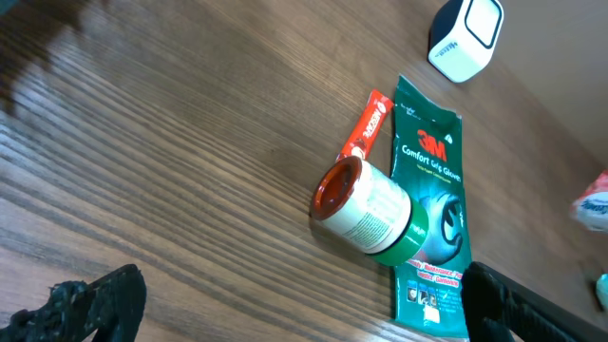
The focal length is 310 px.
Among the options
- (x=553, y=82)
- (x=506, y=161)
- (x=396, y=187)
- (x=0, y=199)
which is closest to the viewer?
(x=0, y=199)

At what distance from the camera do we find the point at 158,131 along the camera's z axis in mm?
229

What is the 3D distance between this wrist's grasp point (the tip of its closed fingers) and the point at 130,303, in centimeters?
4.9

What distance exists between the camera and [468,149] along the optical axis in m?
0.475

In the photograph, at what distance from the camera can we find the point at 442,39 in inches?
18.42

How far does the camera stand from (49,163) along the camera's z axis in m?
0.188

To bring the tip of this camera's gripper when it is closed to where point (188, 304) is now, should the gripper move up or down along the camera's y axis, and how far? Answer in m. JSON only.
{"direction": "down", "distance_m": 0.055}

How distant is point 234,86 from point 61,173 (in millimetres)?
147

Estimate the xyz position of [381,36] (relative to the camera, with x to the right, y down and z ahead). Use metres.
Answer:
(0.109, -0.194, 0.440)

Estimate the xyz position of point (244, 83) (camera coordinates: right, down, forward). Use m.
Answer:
(-0.056, -0.082, 0.285)

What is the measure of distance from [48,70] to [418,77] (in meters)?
0.433

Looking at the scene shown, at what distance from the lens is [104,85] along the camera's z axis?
0.219 meters

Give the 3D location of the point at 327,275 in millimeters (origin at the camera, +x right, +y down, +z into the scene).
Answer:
(19, 90, 269)

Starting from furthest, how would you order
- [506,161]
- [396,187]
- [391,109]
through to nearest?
[506,161] > [391,109] > [396,187]

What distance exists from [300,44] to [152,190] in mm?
226

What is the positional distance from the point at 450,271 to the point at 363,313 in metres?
0.128

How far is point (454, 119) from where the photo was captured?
0.451 meters

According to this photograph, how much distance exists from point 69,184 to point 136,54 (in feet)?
0.365

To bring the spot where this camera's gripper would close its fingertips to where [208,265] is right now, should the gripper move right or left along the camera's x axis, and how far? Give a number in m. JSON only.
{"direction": "left", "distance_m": 0.068}

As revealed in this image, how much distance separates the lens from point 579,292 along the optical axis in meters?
0.527

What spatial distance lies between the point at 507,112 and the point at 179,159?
63.0cm

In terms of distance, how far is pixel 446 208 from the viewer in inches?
14.62

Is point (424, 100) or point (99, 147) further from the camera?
point (424, 100)

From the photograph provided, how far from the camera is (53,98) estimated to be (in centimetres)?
19.9

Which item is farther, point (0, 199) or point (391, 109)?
point (391, 109)

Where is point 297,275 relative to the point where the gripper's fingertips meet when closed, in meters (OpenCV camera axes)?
(-0.005, 0.052, 0.159)

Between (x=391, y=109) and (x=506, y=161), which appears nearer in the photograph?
(x=391, y=109)
